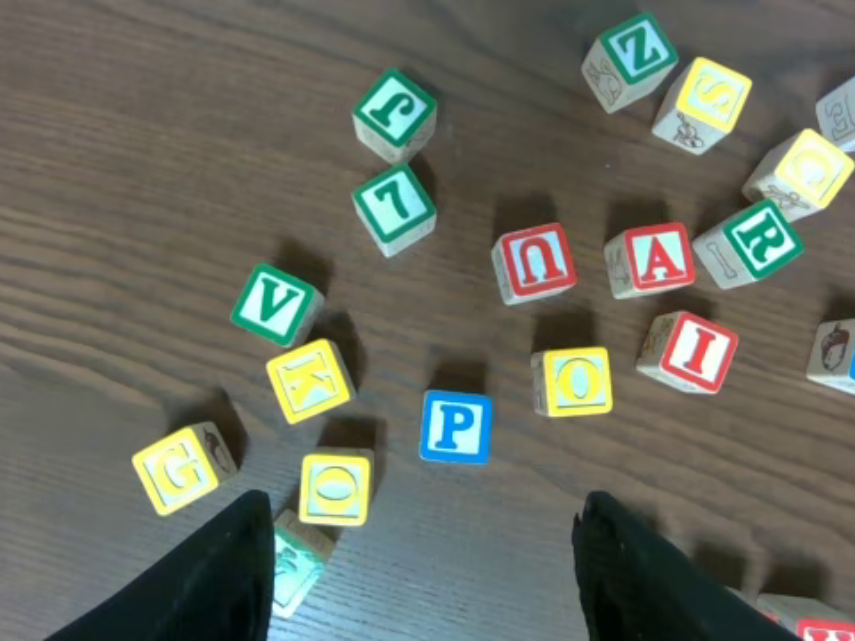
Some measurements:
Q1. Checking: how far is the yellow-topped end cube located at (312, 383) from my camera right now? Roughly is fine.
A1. 26 cm, roughly.

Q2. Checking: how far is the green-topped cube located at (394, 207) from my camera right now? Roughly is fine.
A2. 27 cm, roughly.

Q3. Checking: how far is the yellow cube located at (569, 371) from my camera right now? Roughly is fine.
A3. 26 cm, roughly.

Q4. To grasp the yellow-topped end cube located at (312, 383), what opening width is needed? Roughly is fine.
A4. It's about 3 cm across.

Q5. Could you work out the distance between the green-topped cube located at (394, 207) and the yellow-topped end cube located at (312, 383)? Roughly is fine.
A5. Looks like 9 cm.

